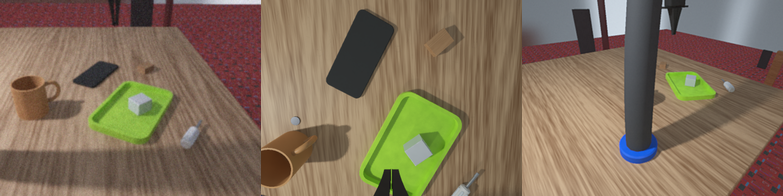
depth of the screwdriver located at (464, 188)
(Unit: cm) Tell me briefly.
From the lens, the screwdriver located at (464, 188) is about 37.7 centimetres away.

How far from the camera would you say the tray located at (401, 131) is? (Unit: cm) Tell me briefly.
Relative to the camera, the tray located at (401, 131) sits at a depth of 36.8 centimetres.

Where along the depth axis is pixel (318, 120), counting from the camera? (Unit: cm) Tell me briefly.
Looking through the camera, pixel (318, 120) is about 36.2 centimetres away.

How far away from the viewer does the block located at (417, 150) sit? (Unit: cm) Tell me briefly.
Looking through the camera, the block located at (417, 150) is about 34.2 centimetres away.

Check whether the distance from the camera to the mug located at (279, 164) is below 20 centimetres.
No.

